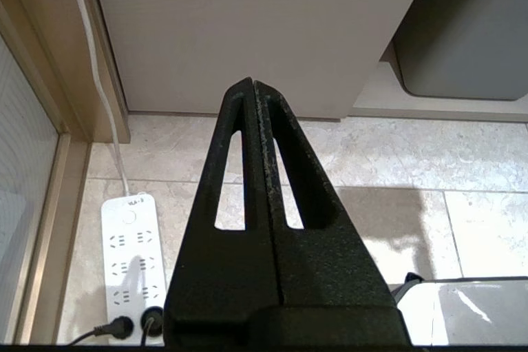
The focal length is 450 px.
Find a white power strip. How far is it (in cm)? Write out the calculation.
Pixel: (129, 222)
Edges: (104, 272), (163, 268)
Apparent size = √((163 - 104)² + (272 - 268)²) = 59 px
Actual size ≈ 9.1 cm
Distance = focal length × actual size / apparent size = 450 × 9.1 / 59 = 69.4 cm
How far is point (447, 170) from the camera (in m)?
0.815
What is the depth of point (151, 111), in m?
0.839
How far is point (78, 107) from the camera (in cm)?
71.7
